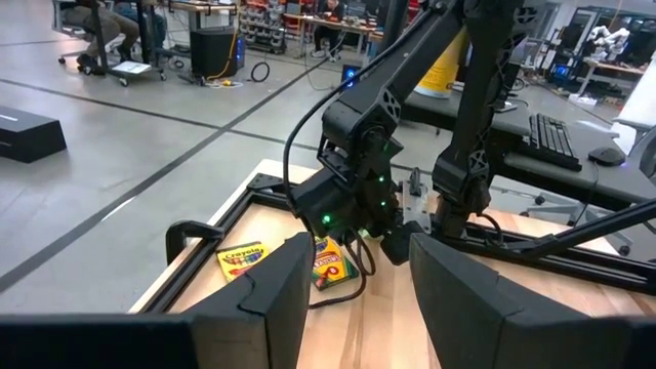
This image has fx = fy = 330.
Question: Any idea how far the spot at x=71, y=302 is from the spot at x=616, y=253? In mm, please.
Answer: About 1767 mm

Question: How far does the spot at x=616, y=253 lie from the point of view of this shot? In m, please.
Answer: About 0.618 m

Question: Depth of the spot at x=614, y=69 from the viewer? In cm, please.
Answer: About 445.0 cm

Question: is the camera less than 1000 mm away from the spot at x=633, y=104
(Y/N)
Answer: N

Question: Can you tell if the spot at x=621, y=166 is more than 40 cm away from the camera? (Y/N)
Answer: Y

